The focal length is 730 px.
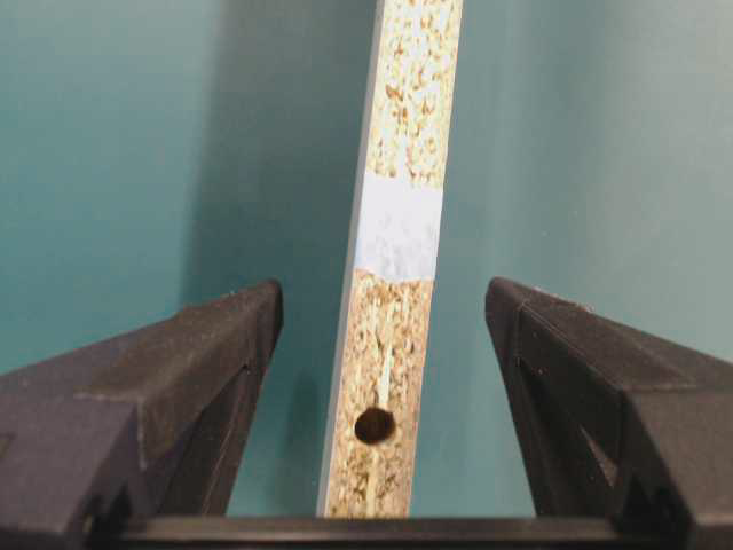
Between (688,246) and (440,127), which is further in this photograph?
(688,246)

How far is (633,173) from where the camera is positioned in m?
0.202

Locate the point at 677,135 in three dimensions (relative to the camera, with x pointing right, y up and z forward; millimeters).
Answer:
(90, 37, 202)

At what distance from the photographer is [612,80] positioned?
20.2 cm

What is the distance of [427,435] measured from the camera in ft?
0.618

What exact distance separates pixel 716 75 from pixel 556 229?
0.064m

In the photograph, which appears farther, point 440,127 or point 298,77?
point 298,77

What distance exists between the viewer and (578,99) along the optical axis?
0.201m

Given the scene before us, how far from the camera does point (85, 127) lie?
0.623 ft

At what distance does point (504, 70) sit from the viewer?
0.200 m

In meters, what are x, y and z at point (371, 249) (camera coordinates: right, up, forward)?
(0.004, 0.004, 0.147)

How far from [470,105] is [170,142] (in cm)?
8.1

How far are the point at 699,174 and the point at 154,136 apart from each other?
0.149m

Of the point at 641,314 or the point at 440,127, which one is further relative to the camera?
the point at 641,314

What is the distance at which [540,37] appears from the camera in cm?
20.1

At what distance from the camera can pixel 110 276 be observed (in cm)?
18.5

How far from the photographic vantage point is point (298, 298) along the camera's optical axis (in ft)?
0.614

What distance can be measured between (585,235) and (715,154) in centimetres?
4.3

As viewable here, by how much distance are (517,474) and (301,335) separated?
0.221 ft

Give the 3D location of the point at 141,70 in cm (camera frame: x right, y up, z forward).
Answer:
(-5.6, 5.3, 19.4)

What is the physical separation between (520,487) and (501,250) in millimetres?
62
